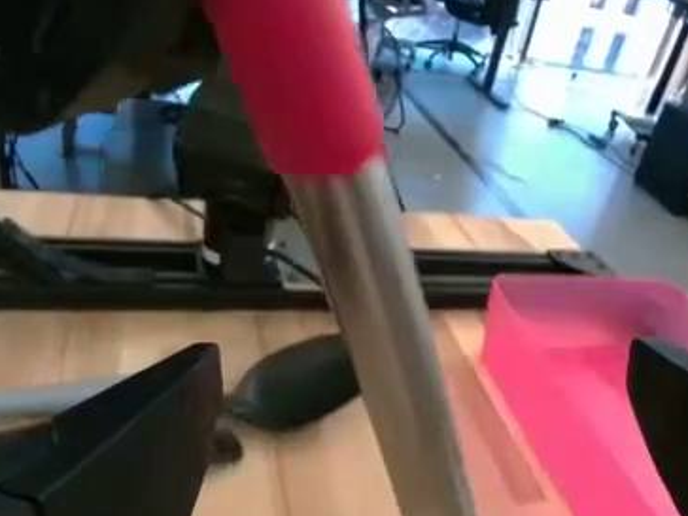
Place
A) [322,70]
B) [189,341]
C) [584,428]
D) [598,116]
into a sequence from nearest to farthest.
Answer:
[322,70] < [584,428] < [189,341] < [598,116]

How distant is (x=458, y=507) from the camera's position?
0.312 feet

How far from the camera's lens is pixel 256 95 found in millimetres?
74

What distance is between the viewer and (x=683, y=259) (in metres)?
2.78

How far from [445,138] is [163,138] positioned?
1.70 metres

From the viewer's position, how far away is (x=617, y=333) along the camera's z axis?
21.21 inches

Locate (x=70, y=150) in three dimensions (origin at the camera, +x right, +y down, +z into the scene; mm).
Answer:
(-1067, -422, 2490)

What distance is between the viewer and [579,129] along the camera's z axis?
13.881 ft

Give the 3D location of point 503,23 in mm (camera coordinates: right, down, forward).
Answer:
(1190, -1739, 4536)

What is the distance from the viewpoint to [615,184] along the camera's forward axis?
138.16 inches

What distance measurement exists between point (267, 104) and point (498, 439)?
1.301ft

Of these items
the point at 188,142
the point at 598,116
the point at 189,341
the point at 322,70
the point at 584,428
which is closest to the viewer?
the point at 322,70

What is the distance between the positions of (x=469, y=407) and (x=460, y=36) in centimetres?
488.0

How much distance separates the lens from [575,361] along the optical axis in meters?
0.51

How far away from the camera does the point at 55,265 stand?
45.9 centimetres

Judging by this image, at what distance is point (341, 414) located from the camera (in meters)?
0.42

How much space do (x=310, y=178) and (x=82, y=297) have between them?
17.26 inches

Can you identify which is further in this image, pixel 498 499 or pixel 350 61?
pixel 498 499

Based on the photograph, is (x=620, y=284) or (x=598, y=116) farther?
(x=598, y=116)

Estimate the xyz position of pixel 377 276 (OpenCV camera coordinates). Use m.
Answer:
(0.004, 0.002, 0.081)

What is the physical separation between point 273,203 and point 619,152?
405.9cm

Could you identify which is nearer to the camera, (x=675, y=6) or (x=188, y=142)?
(x=188, y=142)

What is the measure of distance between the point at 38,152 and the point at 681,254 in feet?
9.24
